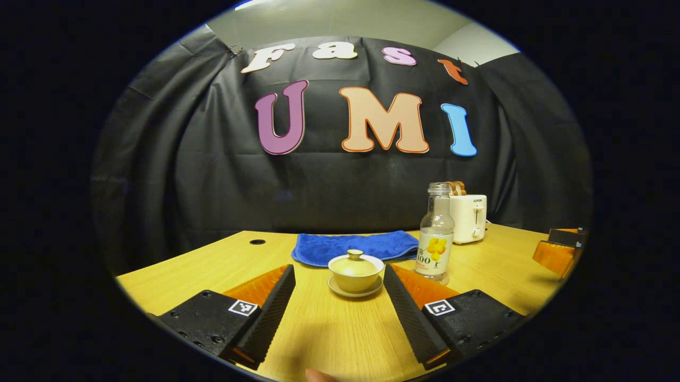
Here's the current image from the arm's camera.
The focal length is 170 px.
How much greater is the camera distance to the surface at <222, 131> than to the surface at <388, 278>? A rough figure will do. 17 inches
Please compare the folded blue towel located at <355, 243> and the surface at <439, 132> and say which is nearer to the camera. The folded blue towel located at <355, 243>
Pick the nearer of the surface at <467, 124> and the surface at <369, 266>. The surface at <369, 266>
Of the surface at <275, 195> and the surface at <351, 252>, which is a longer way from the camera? The surface at <275, 195>
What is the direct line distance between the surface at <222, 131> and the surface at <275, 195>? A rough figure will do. 16 inches
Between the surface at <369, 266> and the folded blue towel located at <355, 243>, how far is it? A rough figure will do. 8 inches
